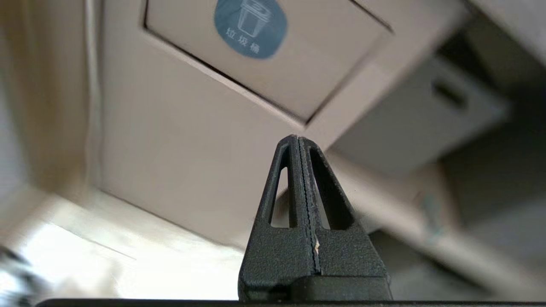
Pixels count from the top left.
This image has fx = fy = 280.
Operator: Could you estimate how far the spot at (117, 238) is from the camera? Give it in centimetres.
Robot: 75.9 centimetres.
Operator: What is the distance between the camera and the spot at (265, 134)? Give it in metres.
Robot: 0.514 metres.
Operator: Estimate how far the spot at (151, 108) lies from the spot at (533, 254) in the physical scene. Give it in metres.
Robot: 0.994 metres.
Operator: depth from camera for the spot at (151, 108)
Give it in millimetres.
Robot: 531 millimetres.
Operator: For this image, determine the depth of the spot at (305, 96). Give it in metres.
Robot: 0.450 metres.
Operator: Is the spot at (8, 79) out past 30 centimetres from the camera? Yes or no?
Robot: Yes.
